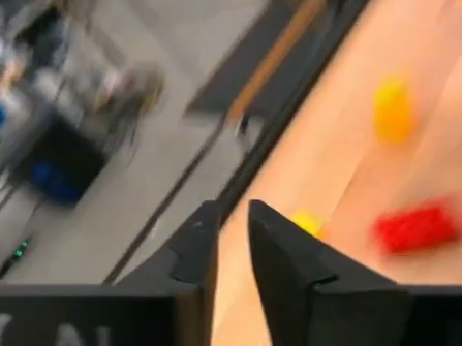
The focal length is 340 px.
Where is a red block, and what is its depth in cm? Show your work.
Pixel: (422, 227)
Edge pixels: (413, 211), (422, 247)
Span in pixels = sqrt((422 - 413)**2 + (247 - 211)**2) = 37 px
True span ~ 3.0 cm
Depth = focal length * true span / span in pixels = 340 * 3.0 / 37 = 27.6 cm
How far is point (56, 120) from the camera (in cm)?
207.9
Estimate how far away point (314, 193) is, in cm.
36.7
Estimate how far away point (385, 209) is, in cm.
31.7
